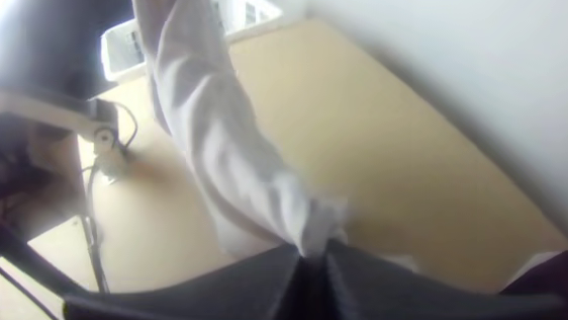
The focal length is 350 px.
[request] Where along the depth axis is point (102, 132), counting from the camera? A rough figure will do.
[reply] 571 millimeters from the camera.
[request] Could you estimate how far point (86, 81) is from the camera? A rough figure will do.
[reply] That's 1596 millimeters.
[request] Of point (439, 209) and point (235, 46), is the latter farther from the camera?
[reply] yes
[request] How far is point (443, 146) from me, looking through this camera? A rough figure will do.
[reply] That's 672 millimeters.
